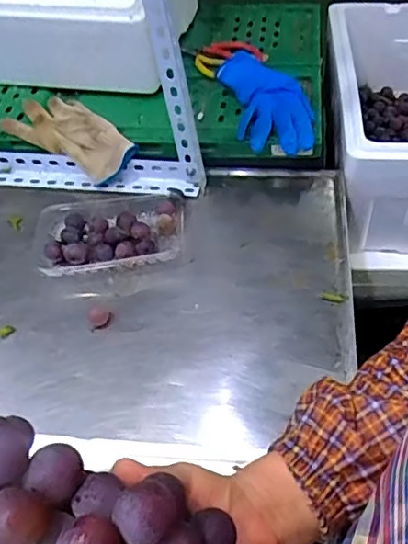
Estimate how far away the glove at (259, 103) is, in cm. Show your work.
Opposite edges: (255, 56), (255, 152)
Actual span ≈ 13.8 cm
Span in pixels = 152 − 56 = 96 px
Focal length ≈ 550 px
Depth = focal length × actual span / span in pixels = 550 × 13.8 / 96 = 79.1 cm
